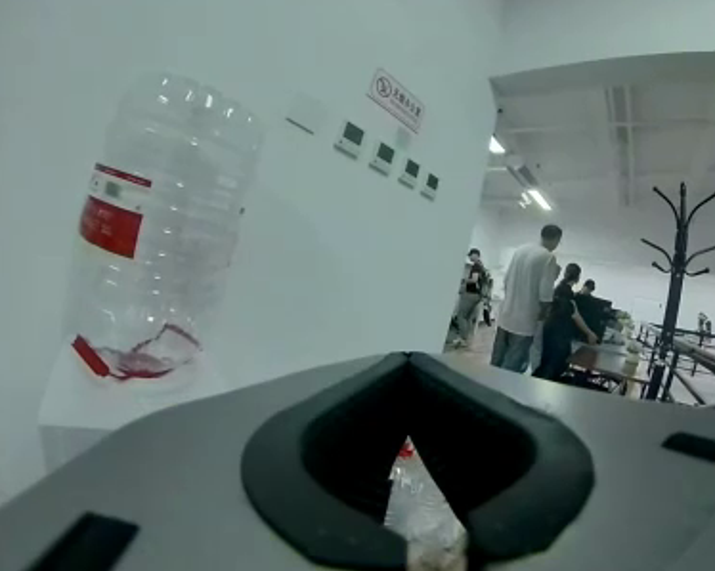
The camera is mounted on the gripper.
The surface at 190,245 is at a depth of 38.1 centimeters.
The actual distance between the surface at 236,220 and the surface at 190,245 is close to 8.3 centimeters.
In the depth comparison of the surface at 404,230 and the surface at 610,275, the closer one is the surface at 404,230.
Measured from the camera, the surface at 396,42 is 73.4 centimeters away.
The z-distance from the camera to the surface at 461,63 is 95.2 centimeters.
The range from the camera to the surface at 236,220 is 43.4 centimeters.
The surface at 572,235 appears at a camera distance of 457.8 centimeters.
